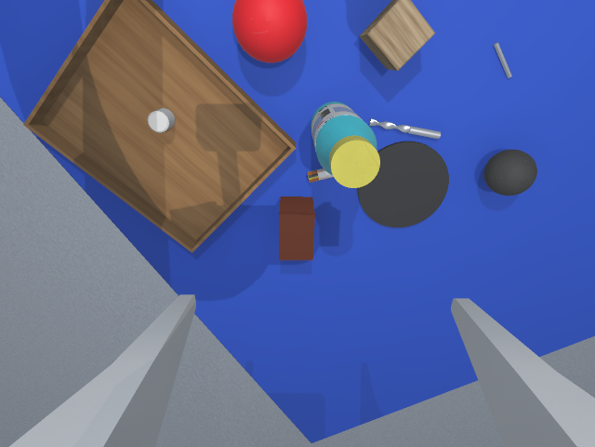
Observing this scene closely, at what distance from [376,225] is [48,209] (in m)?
1.101

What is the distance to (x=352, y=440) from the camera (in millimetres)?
1579

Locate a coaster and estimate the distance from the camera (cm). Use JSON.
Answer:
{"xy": [405, 185], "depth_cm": 35.5}

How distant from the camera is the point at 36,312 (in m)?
1.253

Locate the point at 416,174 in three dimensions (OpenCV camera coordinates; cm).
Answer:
(11.7, -4.8, 35.0)

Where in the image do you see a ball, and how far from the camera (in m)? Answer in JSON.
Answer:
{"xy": [270, 28], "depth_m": 0.249}

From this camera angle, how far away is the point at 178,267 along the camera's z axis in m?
0.398

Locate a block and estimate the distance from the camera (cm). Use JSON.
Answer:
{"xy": [297, 228], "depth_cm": 32.8}

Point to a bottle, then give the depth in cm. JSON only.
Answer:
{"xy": [345, 144], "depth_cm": 21.1}

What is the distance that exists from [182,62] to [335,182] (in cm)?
17.5

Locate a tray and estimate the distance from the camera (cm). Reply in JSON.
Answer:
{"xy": [120, 139], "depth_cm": 33.3}

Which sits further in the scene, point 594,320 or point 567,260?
point 594,320

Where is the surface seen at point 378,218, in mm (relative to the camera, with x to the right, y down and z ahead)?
(85, -5, 370)

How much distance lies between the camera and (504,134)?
0.339m

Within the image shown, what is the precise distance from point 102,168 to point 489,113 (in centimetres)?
37.0

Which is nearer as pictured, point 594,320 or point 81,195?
point 594,320

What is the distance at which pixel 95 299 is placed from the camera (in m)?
1.232

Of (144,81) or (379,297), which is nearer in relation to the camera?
(144,81)

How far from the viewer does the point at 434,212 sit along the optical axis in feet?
1.223

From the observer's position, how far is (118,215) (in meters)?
0.370

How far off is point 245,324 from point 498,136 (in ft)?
1.120

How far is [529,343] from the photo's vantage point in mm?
453

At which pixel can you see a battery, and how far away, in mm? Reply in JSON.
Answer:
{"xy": [318, 175], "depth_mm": 343}
